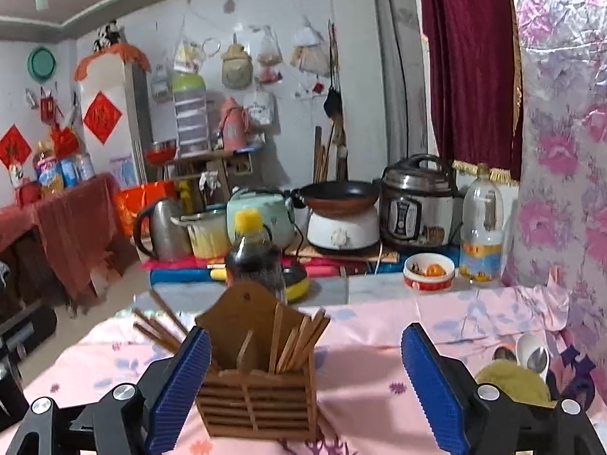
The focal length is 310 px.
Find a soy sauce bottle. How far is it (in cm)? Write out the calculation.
Location: (254, 259)
Edges: (225, 259), (281, 254)
Size in pixels = sqrt((281 - 225)^2 + (259 - 254)^2) = 56 px
Actual size ≈ 7.0 cm
Distance = focal length * actual size / size in pixels = 310 * 7.0 / 56 = 38.8 cm
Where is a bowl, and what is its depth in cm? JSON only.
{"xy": [425, 283], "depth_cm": 62.4}
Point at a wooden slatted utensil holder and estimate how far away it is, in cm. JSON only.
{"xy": [256, 391], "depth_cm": 31.4}
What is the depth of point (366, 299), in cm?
69.2
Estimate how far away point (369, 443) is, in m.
0.316
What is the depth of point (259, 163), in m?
2.303
